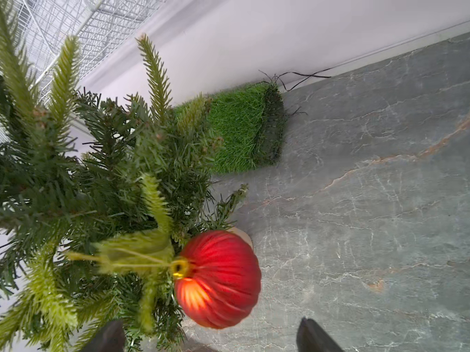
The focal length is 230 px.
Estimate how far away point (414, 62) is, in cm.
31.1
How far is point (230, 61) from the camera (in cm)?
44.3
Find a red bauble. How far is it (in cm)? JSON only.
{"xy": [217, 273], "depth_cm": 12.9}
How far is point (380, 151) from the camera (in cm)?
30.4
